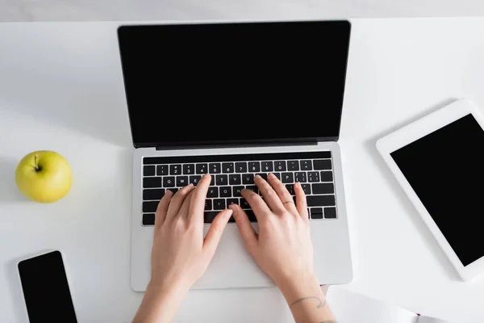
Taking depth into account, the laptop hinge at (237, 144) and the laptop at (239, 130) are 2.6 cm apart.
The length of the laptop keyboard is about 26.8 cm.
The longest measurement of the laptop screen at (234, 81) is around 29.7 cm.
